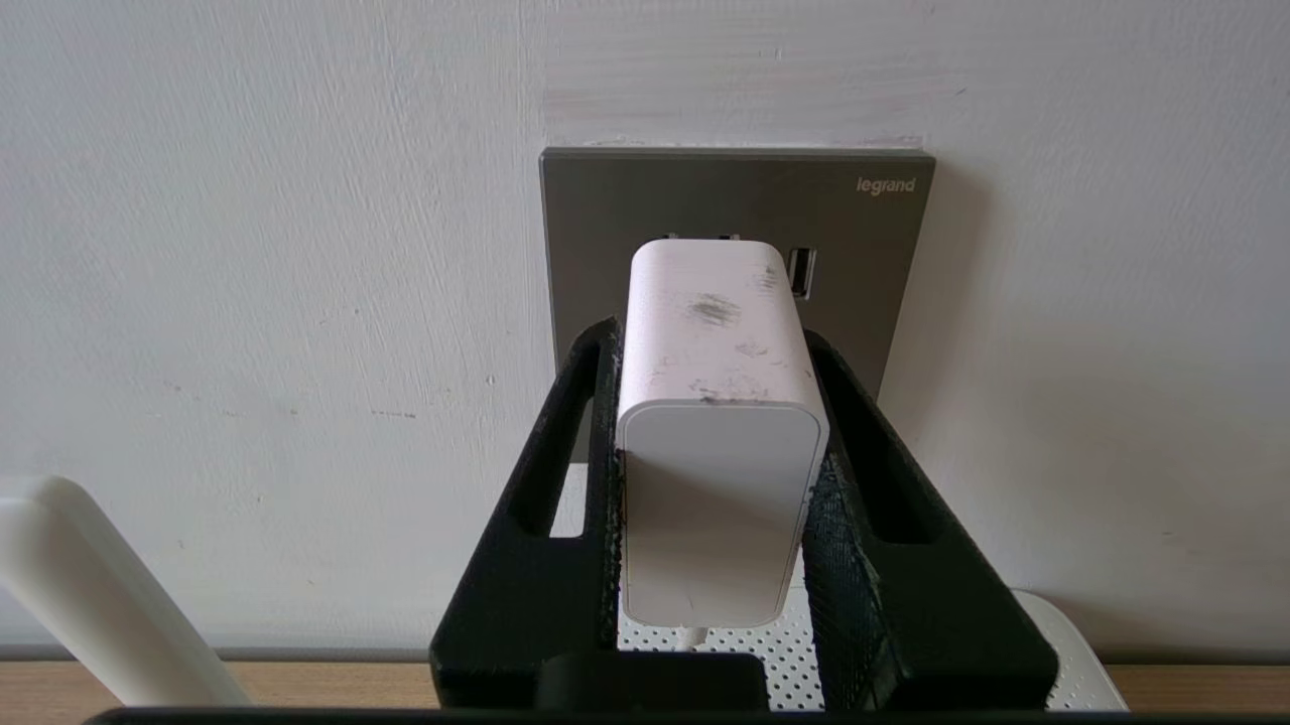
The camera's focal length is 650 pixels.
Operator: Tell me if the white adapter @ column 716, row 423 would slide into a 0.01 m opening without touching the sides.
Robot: no
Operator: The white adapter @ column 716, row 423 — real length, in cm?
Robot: 6.8 cm.
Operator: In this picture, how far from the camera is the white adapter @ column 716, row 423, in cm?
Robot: Its depth is about 8.7 cm.
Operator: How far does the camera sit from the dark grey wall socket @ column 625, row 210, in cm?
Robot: The depth is 14.4 cm.
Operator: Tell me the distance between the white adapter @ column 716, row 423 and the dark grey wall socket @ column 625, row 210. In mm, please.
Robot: That's roughly 73 mm.
